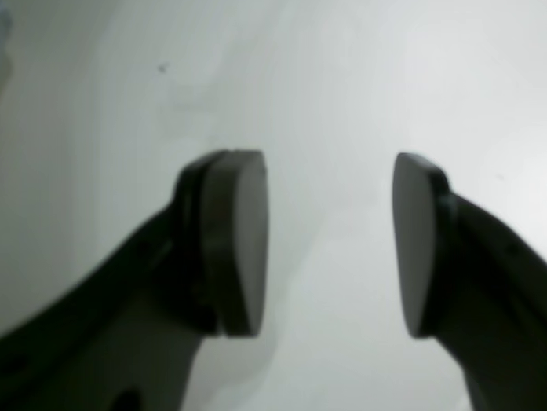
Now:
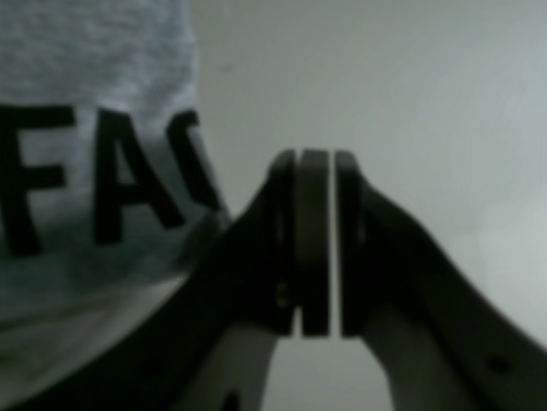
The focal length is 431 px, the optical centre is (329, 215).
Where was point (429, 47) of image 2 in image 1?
[41, 57]
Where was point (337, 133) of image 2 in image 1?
out of view
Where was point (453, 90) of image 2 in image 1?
[61, 74]
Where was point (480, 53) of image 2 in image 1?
[72, 52]
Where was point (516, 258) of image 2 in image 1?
[126, 149]
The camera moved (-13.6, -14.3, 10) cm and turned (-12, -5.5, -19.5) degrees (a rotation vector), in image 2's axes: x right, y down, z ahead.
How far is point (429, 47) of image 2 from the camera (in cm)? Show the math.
In image 1: (41, 57)
Lens distortion: small
Corrected for the turn = (41, 57) rotated by (12, 5.5, 19.5) degrees = (153, -133)
Disparity in x = 153 - 429 = -276 px
Pixels from centre = 153 - 329 = -176 px
Depth = (focal length * move right - pixels from centre * move ahead) / disparity = (431 * (-13.6) - (-176) * 10) / (-276) = (-5861.6 - (-1760)) / (-276) = -4101.6 / (-276) = 14.9 cm
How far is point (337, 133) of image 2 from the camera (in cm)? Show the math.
In image 1: out of view, so can't triangulate
Depth ≈ 14.6 cm
